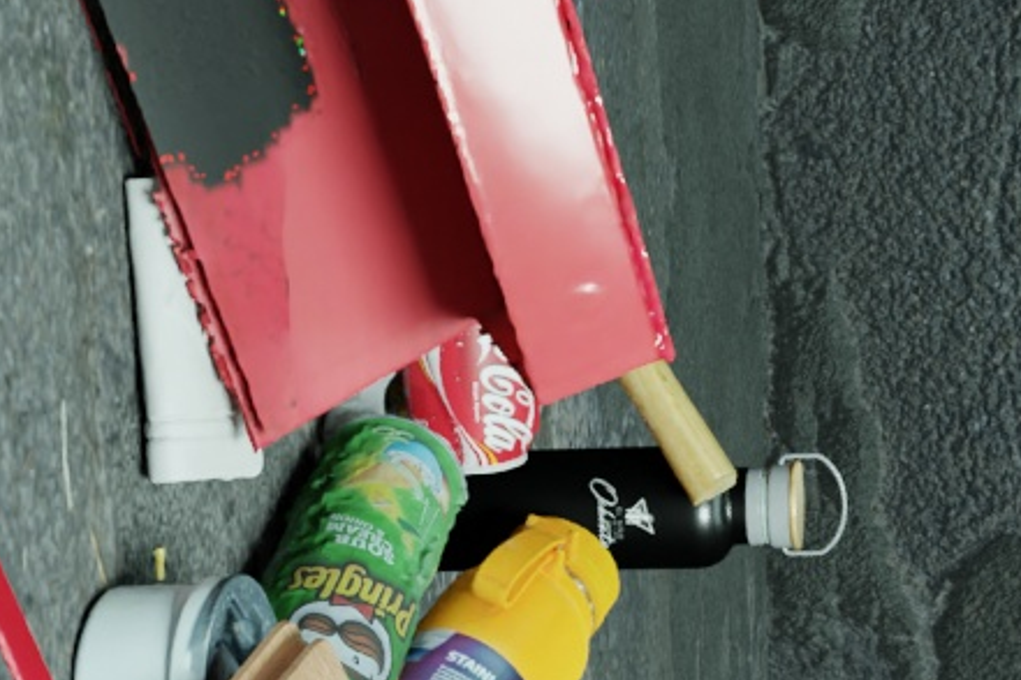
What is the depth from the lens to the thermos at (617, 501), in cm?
105.1
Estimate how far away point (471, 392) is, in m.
0.98
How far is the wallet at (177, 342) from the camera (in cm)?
80.7
